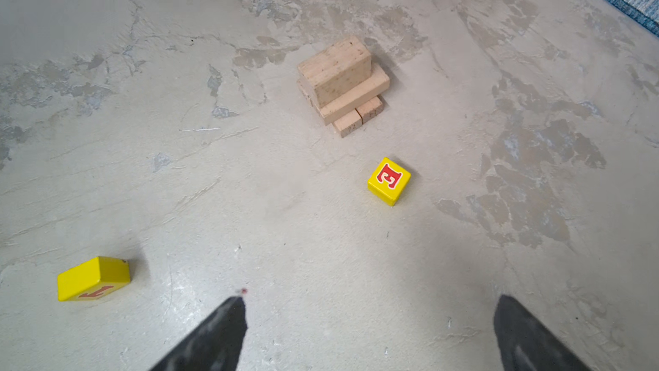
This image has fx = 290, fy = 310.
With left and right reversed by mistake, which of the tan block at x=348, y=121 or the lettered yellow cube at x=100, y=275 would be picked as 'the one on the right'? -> The lettered yellow cube.
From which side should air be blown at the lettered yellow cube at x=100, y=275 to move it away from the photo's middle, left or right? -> Right.
